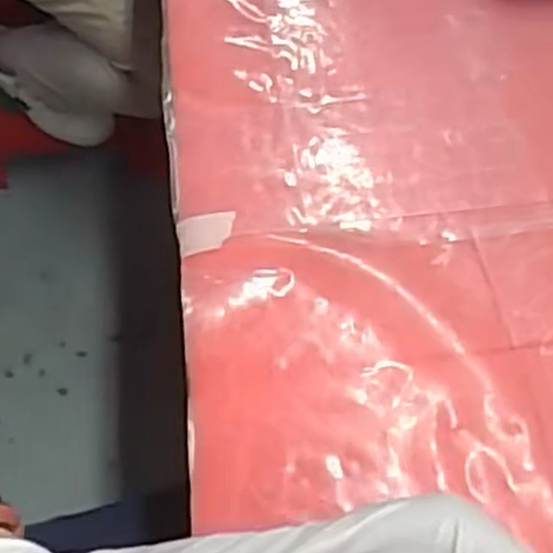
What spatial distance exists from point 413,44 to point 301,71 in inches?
2.23

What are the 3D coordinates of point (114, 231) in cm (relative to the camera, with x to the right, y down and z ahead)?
(-23.6, -6.7, 123.5)

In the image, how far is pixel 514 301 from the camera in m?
0.311

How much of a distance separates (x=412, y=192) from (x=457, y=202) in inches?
0.76

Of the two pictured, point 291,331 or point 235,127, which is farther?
point 235,127

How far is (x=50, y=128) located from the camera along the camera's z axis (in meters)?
1.223

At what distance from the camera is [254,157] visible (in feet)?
1.196

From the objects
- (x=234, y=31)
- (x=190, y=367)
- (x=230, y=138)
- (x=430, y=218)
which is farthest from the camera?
(x=234, y=31)

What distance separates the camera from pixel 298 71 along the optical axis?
1.325 ft

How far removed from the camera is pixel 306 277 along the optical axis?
12.77 inches

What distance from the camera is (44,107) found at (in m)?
1.188

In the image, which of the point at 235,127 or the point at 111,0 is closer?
the point at 235,127

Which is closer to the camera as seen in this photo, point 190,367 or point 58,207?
point 190,367

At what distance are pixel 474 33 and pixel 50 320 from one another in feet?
3.292

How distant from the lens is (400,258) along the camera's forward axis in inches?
12.97

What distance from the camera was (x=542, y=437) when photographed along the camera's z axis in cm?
27.9

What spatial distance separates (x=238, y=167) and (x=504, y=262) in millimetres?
120

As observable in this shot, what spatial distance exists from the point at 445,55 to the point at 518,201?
0.315ft

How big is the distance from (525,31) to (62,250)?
3.230 feet

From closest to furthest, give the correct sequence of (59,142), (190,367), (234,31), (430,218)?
(190,367) → (430,218) → (234,31) → (59,142)

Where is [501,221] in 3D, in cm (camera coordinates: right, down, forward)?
(9.2, -2.2, 33.6)

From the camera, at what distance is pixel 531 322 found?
0.305 m

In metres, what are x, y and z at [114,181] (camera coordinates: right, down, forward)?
(-0.234, -0.138, 1.218)
